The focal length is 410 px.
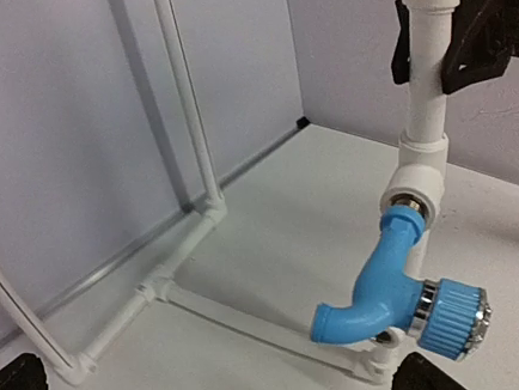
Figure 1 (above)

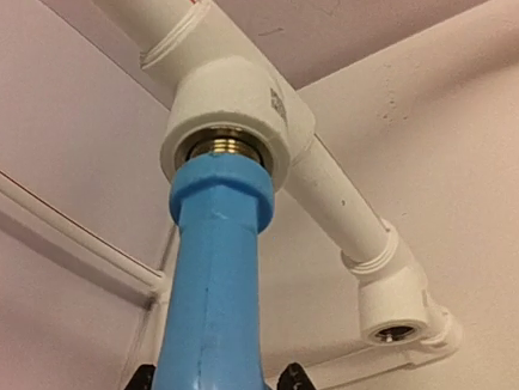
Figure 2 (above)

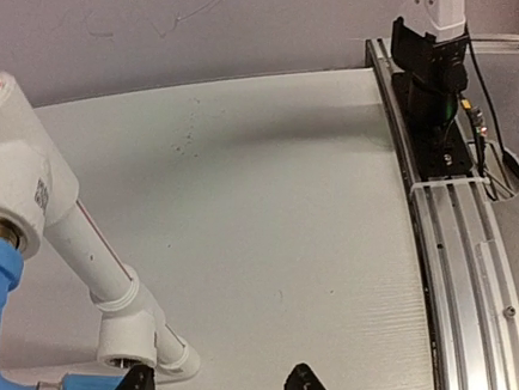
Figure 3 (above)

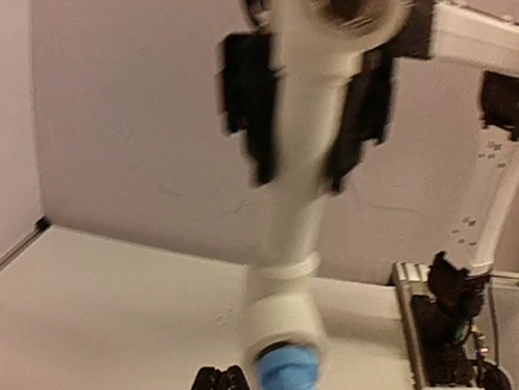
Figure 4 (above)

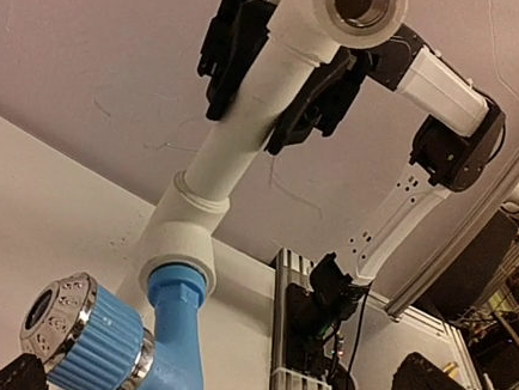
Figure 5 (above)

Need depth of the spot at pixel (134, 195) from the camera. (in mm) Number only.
748

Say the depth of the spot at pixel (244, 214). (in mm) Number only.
794

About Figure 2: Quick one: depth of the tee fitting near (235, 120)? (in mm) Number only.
107

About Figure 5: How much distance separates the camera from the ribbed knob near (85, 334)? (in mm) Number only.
108

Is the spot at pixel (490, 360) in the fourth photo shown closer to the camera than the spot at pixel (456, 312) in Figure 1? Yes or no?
no

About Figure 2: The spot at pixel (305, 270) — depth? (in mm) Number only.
482

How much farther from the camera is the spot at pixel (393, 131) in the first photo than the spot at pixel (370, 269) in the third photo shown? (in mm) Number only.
434

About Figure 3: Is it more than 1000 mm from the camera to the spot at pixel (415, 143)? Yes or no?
no

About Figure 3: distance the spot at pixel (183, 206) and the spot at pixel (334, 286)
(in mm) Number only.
215

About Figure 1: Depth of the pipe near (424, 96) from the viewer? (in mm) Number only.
228

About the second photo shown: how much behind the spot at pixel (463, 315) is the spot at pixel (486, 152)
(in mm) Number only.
70

